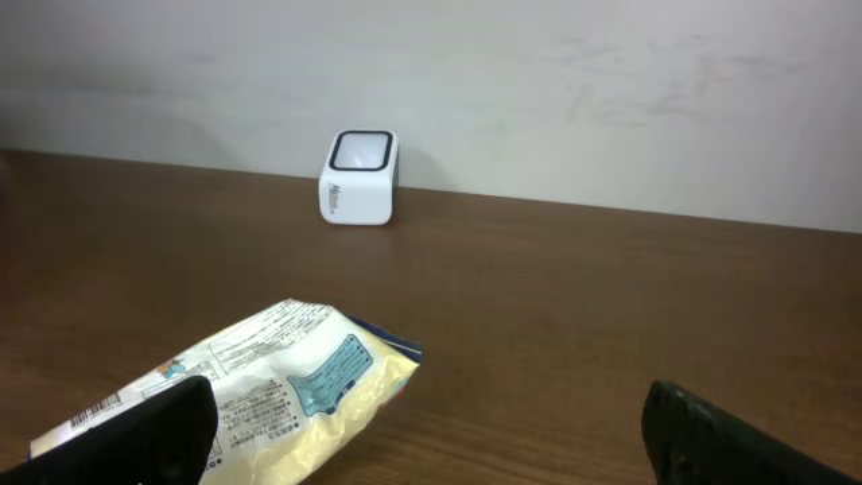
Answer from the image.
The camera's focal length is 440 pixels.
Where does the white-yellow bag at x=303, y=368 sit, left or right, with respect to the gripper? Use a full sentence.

In this image, the white-yellow bag at x=303, y=368 sits on the gripper's left.

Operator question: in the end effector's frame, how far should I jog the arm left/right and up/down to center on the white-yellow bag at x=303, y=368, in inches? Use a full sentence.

The in-plane displacement from the gripper axis to the white-yellow bag at x=303, y=368 amounts to 3.3 inches to the left and 5.1 inches down.

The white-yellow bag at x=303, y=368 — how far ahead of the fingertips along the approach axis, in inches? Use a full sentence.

To be level with the white-yellow bag at x=303, y=368, the gripper must still advance 6.3 inches.

